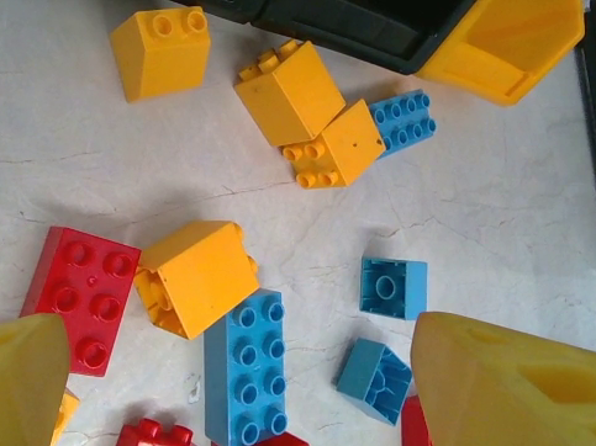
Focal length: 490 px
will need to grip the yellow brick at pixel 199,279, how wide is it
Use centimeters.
I'd put it at 5 cm.
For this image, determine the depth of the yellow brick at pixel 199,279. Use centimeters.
Looks like 19 cm.
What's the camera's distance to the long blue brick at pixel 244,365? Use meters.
0.20 m or so.
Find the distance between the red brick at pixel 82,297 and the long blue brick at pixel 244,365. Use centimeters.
Around 8 cm.
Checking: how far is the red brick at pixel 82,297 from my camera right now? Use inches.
Depth: 7 in.
